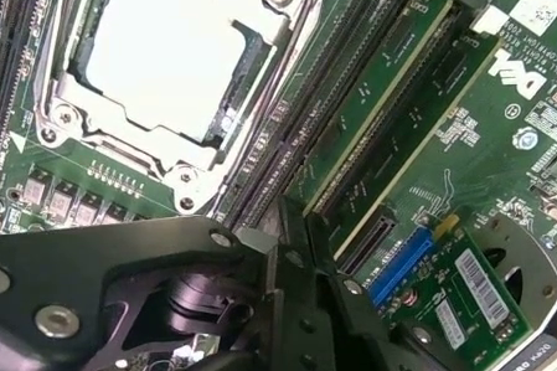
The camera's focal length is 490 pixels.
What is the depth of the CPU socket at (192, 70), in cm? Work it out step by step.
Physical size ≈ 7.6 cm
Edge pixels: (51, 36), (277, 91)
Apparent size = √((277 - 51)² + (91 - 36)²) = 233 px
Depth = focal length · physical size / apparent size = 490 · 7.6 / 233 = 16.0 cm
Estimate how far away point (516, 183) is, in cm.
17.9
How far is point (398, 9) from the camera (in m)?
0.149
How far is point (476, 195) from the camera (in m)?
0.183
